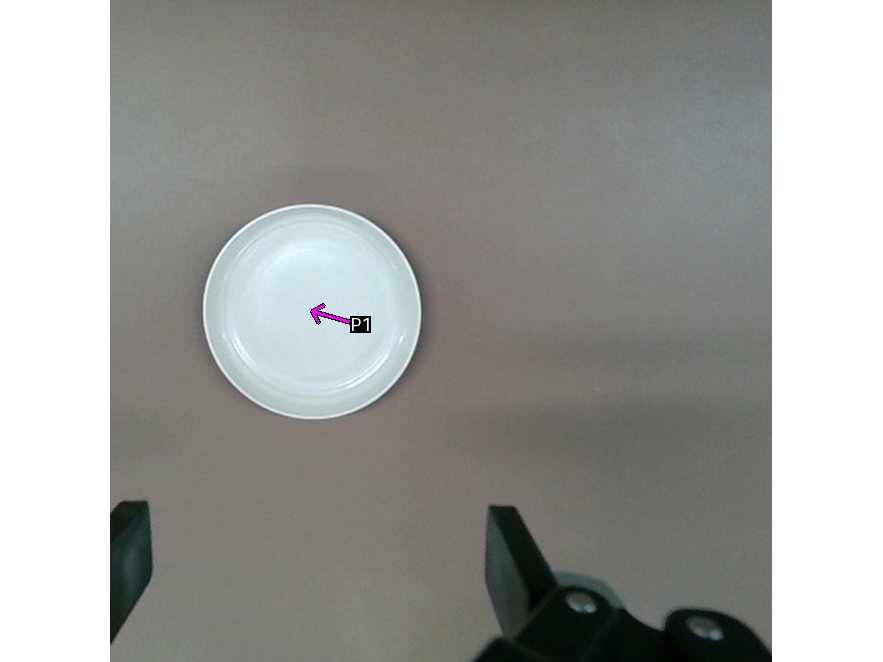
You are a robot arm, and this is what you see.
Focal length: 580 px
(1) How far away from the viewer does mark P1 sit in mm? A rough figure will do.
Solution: 542
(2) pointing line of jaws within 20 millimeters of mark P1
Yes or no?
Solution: No.
